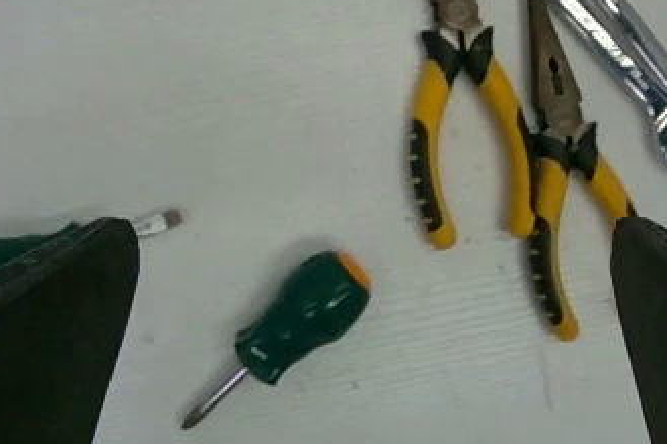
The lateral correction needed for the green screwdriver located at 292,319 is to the left.
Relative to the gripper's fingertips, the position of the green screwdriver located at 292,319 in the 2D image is lower.
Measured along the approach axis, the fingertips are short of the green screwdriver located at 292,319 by 64 mm.
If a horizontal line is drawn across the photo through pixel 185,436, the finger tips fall above it.
